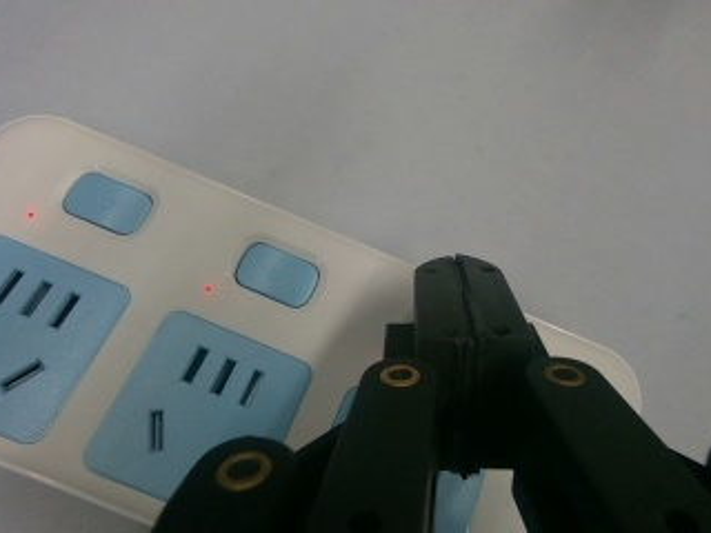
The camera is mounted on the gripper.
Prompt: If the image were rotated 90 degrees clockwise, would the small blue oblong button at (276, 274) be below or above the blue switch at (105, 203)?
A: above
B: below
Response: B

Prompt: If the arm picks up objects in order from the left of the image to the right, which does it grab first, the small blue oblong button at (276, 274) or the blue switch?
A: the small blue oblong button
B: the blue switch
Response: B

